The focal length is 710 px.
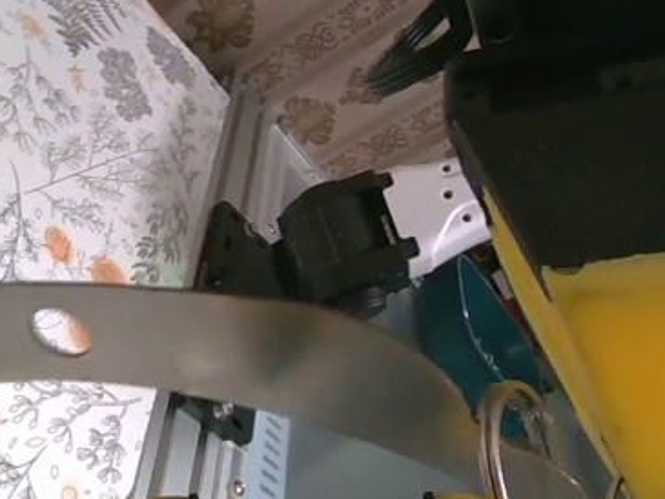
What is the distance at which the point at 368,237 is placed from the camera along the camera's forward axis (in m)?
0.437

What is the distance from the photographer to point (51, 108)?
1.483ft

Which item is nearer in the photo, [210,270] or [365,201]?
[365,201]

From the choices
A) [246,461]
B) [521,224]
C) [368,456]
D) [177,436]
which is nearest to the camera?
[521,224]

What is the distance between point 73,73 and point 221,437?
0.885 ft

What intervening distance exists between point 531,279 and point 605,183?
0.057ft

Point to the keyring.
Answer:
(259, 361)

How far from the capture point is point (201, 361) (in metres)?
0.118

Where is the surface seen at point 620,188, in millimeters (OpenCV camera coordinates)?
(41, -9, 102)

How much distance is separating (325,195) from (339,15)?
0.318 m

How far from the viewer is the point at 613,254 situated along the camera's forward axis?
0.318ft

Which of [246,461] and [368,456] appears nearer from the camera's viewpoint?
[246,461]

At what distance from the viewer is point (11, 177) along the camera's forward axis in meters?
0.396

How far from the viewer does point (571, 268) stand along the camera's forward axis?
0.098 meters

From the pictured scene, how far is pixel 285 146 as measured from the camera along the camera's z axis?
756 millimetres

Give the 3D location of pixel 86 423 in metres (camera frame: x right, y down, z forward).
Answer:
(-0.130, 0.092, 0.366)

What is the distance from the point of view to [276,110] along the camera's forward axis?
0.767 meters

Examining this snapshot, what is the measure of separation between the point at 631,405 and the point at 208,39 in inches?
26.78
